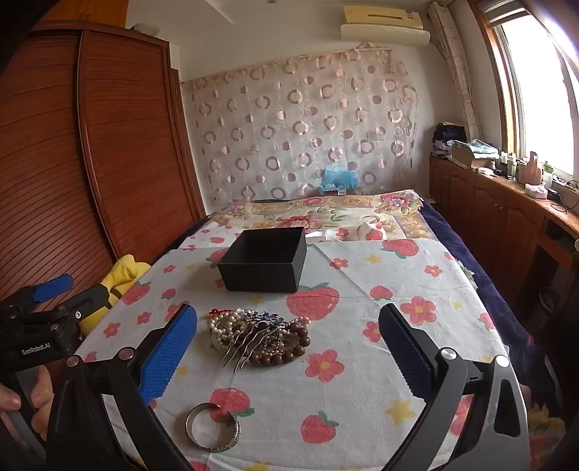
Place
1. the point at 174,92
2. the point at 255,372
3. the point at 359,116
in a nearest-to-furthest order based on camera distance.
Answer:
the point at 255,372 < the point at 174,92 < the point at 359,116

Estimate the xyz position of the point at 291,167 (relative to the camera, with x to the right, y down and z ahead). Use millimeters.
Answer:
(25, -747, 2092)

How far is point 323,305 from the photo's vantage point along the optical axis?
31.0 centimetres

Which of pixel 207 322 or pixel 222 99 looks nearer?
pixel 207 322

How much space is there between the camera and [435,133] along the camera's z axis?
5.264ft

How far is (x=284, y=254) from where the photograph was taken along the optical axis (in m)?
0.427

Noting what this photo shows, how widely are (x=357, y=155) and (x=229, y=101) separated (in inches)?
53.96

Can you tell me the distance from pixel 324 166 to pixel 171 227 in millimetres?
1501

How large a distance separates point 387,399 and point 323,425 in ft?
0.227

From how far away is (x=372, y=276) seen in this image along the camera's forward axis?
13.67 inches

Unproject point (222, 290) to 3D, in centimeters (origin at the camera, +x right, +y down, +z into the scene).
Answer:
(-11.6, 8.1, 37.3)

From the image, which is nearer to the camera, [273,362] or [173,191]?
[273,362]

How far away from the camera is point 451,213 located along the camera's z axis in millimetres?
1499

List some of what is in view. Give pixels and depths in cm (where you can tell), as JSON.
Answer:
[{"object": "metal hair comb", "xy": [240, 347], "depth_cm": 24.6}, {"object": "brown wooden bead bracelet", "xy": [289, 353]}, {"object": "black box", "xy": [266, 259]}, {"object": "silver bangle", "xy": [214, 427]}, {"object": "strawberry-print cloth", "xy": [362, 362], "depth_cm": 21.6}]

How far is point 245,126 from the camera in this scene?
1.940m

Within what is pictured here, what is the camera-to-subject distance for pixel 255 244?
0.447 metres

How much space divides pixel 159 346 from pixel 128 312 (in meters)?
0.386

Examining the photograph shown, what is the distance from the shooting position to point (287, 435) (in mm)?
153
